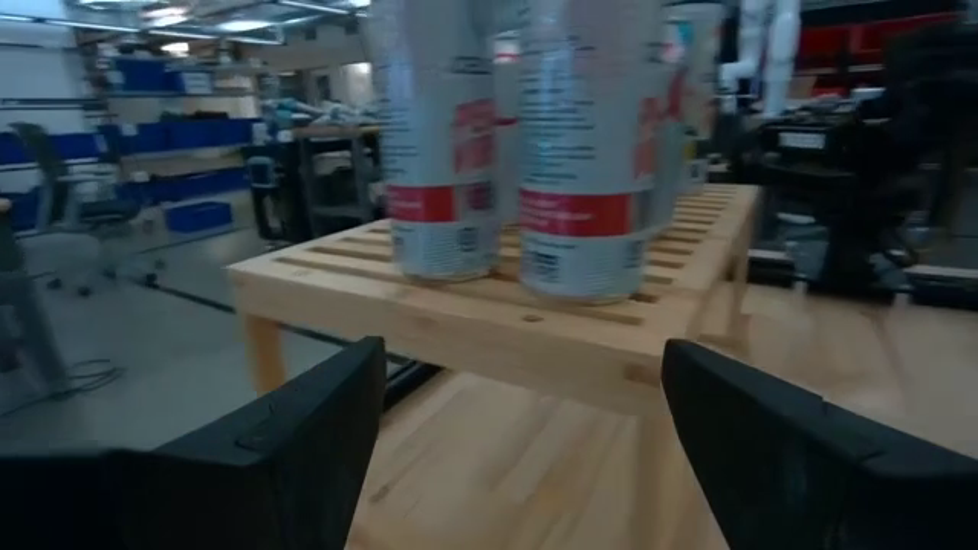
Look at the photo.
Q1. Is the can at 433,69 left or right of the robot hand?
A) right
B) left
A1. B

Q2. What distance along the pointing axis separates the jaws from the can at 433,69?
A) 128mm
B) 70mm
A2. A

